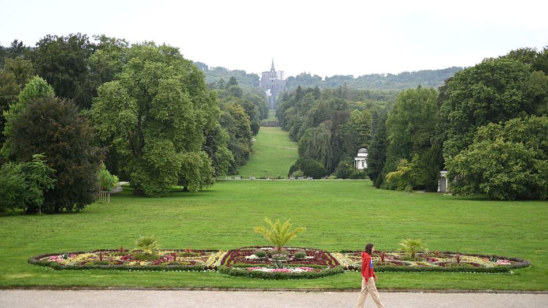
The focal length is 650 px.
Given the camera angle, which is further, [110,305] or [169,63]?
[169,63]

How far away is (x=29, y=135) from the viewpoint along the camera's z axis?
130ft

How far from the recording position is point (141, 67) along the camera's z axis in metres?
59.0

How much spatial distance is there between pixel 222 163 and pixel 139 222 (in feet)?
152

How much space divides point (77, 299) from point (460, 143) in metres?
49.4

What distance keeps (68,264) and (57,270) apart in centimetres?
44

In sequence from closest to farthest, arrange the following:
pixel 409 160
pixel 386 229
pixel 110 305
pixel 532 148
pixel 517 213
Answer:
pixel 110 305 < pixel 386 229 < pixel 517 213 < pixel 532 148 < pixel 409 160

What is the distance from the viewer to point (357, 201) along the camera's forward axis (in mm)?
52188

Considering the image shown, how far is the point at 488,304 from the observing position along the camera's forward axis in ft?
48.8

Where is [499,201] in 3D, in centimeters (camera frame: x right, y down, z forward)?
(1796, 378, 5188)

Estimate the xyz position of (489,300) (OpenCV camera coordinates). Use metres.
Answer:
(5.06, 3.45, 15.32)

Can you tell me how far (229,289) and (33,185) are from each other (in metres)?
24.5

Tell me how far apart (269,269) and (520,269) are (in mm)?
7543

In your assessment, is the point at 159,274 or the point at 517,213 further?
the point at 517,213

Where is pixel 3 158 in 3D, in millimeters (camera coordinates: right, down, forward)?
(-17710, 321, 42656)

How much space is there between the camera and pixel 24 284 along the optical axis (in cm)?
1645

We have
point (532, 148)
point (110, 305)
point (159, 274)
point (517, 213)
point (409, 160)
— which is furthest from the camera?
point (409, 160)

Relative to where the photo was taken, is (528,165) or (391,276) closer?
(391,276)

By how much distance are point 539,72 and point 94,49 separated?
4112 centimetres

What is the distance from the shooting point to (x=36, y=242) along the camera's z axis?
2461cm

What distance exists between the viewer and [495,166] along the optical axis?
53.7 m

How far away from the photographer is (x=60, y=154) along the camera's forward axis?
129 feet

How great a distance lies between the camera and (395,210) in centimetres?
4244
